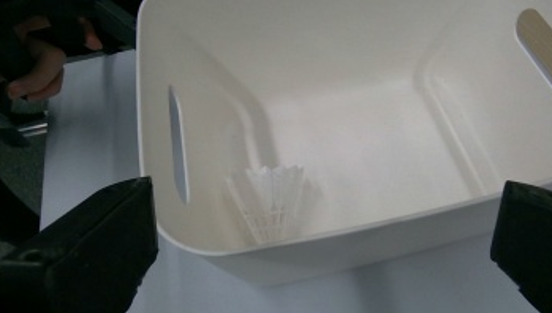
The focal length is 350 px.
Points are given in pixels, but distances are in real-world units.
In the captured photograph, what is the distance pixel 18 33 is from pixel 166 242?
19.4 centimetres

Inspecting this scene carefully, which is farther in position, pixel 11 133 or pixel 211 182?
pixel 211 182

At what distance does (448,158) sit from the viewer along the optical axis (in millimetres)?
297

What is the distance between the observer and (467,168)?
290 mm

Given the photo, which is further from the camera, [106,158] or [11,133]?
[106,158]

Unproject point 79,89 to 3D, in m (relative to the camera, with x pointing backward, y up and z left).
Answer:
(-0.373, 0.071, 0.208)

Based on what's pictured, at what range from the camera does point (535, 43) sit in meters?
0.24

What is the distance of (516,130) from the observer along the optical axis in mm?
258

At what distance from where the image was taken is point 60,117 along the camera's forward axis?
0.36 meters

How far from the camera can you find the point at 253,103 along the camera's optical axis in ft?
1.09

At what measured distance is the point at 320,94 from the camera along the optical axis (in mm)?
337

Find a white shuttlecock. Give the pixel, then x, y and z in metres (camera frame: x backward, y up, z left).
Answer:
[274, 199], at (-0.281, -0.036, 0.001)

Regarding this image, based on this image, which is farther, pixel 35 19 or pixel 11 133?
pixel 35 19

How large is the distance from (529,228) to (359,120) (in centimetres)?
25.5

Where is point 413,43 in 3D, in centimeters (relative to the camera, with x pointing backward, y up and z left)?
(-31.1, 10.4, -12.6)

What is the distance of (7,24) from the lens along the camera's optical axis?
0.766ft

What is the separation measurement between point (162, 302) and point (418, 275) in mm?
201

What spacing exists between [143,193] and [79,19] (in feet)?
0.74
